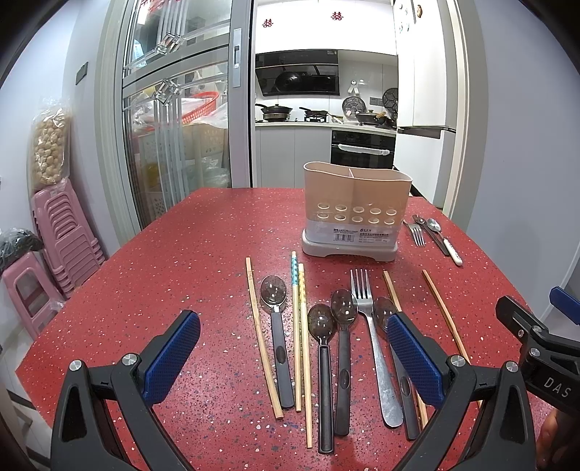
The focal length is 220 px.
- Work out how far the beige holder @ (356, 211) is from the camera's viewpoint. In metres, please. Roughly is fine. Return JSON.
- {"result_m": 0.30}
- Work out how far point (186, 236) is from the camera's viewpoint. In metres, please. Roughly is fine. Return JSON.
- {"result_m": 0.41}
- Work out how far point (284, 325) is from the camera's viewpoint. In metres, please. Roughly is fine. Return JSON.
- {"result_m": 0.23}
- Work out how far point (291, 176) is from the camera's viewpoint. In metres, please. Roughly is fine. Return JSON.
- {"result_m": 2.14}
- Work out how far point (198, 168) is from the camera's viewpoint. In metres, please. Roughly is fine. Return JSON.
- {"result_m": 0.80}
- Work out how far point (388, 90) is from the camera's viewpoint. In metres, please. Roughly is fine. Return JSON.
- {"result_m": 1.82}
